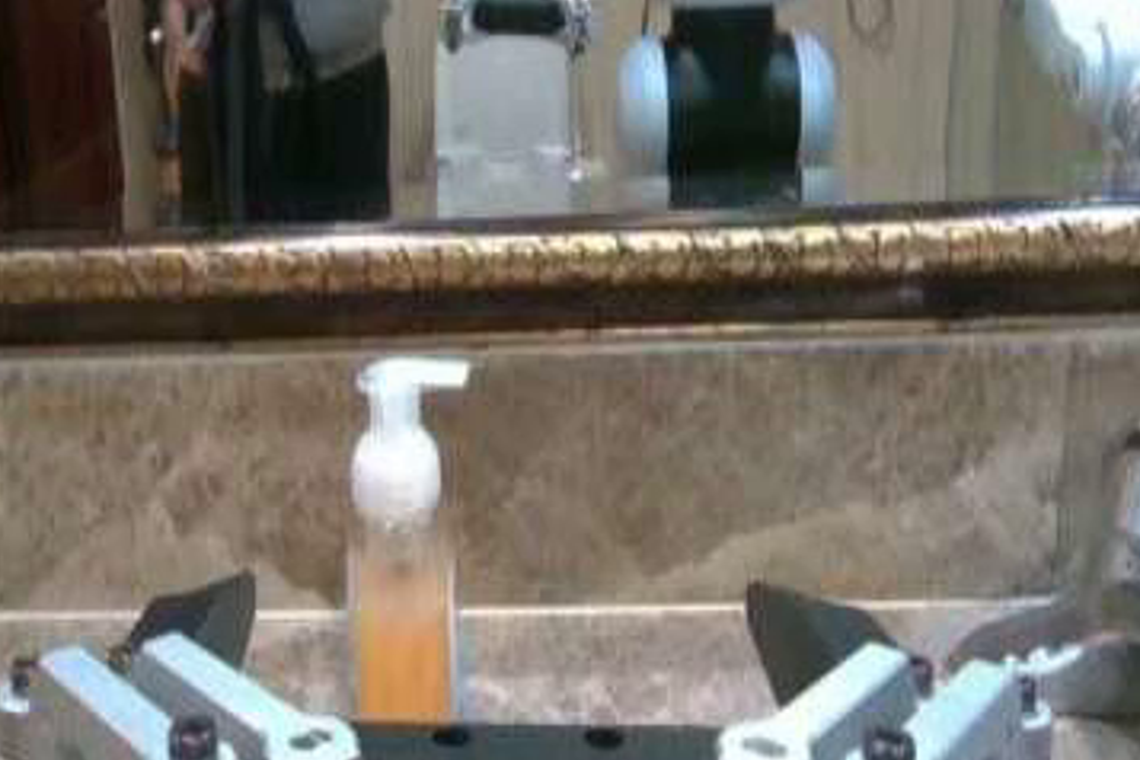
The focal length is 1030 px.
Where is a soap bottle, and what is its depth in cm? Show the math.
Location: (397, 563)
Endpoints: (353, 538), (448, 542)
Span in pixels = √((448 - 353)² + (542 - 538)²) = 95 px
True span ≈ 3.4 cm
Depth = focal length · true span / span in pixels = 1030 · 3.4 / 95 = 36.9 cm
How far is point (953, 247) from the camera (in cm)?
40.7
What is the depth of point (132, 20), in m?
1.20
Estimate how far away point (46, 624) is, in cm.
46.0
